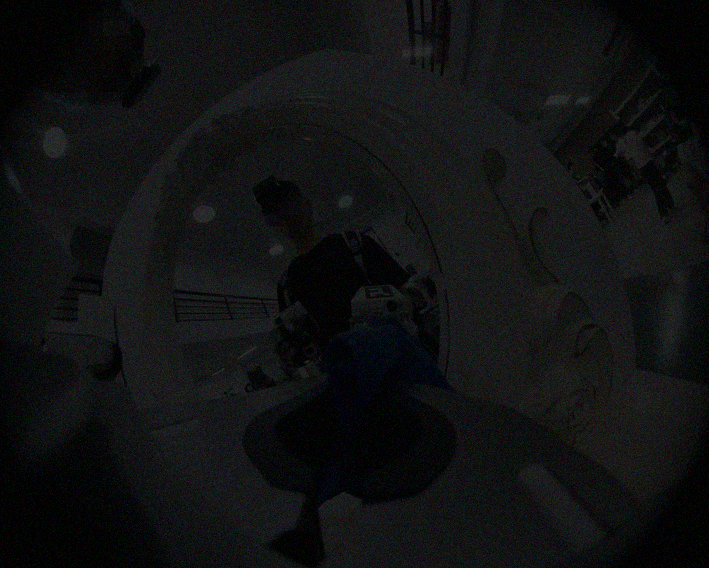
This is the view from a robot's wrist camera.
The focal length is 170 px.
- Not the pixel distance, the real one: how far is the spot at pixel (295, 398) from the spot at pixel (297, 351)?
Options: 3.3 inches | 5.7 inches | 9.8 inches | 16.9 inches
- 9.8 inches
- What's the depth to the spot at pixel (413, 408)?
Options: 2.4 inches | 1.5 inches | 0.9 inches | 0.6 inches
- 2.4 inches
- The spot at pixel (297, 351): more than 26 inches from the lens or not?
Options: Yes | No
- No
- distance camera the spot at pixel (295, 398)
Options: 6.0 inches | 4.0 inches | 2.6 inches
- 2.6 inches
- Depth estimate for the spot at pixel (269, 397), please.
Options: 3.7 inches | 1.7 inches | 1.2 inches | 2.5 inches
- 2.5 inches
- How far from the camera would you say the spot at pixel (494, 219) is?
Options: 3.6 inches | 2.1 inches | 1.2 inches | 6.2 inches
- 3.6 inches
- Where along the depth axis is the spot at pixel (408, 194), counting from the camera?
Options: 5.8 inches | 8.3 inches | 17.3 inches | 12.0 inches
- 5.8 inches
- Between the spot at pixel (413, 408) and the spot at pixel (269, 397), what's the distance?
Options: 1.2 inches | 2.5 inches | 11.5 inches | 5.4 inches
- 2.5 inches
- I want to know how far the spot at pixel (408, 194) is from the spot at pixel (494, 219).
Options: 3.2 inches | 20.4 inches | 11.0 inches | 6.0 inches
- 3.2 inches
